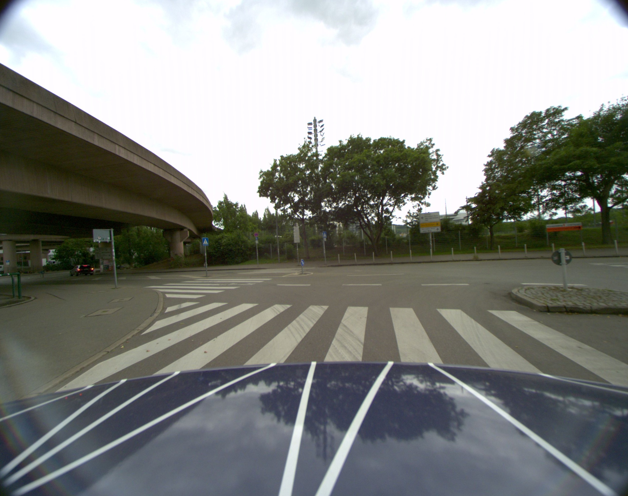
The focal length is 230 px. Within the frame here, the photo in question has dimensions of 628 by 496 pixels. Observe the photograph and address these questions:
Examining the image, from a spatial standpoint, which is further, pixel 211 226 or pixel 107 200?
pixel 211 226

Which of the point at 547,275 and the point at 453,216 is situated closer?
the point at 547,275

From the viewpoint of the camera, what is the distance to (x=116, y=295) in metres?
9.84

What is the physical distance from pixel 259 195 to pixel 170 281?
459 inches

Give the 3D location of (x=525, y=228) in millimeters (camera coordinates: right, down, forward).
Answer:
(24610, -2274, 26423)

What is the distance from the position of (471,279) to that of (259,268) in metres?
18.3

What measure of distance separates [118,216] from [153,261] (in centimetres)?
3581

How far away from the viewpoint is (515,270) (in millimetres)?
11821

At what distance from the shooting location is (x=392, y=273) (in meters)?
13.4

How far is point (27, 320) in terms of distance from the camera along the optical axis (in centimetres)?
605

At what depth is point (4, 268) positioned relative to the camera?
57326mm

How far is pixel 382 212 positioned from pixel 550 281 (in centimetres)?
1651

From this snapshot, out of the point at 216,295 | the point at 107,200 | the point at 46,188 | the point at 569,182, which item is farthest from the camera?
the point at 569,182

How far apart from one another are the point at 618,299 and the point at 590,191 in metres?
22.8

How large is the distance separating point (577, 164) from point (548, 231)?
774 cm

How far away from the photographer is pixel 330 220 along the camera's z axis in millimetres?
30922

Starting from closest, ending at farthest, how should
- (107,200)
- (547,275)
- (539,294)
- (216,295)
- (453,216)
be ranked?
1. (539,294)
2. (216,295)
3. (547,275)
4. (107,200)
5. (453,216)

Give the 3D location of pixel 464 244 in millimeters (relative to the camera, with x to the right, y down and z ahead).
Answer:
(16943, -393, 25543)

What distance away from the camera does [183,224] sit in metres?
35.1

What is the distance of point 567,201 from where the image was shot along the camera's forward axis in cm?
1961

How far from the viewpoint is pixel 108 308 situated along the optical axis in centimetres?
718

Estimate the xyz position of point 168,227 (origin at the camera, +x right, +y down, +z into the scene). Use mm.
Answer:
(-22117, -3174, 34651)

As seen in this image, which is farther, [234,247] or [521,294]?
[234,247]
